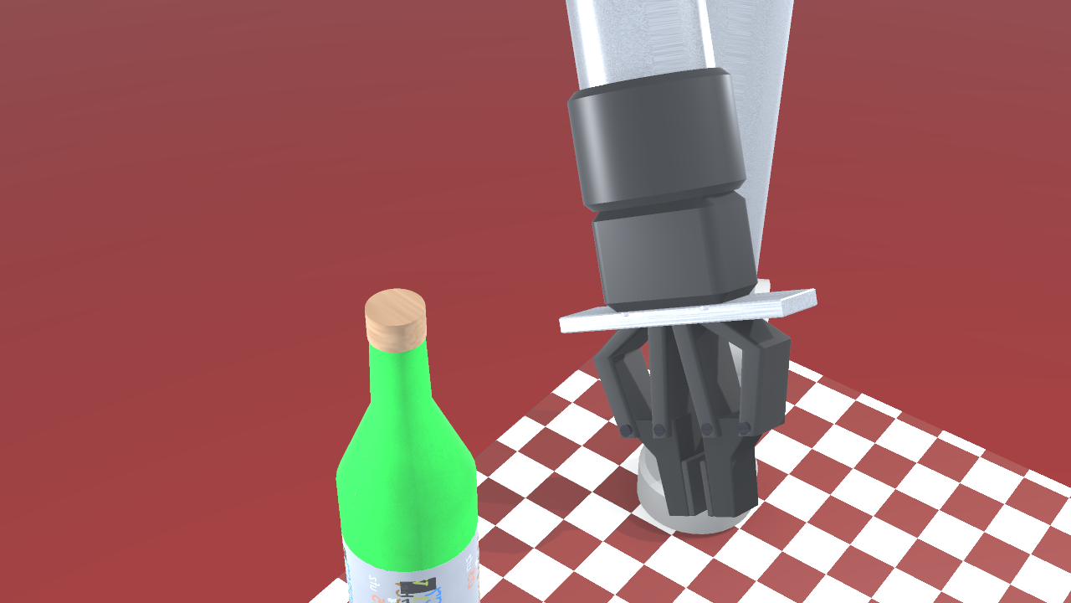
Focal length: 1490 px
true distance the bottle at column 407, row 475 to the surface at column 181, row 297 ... 188.7 centimeters.
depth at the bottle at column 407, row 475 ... 77.0 centimeters.
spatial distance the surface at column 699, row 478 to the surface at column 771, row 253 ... 218.3 centimeters.
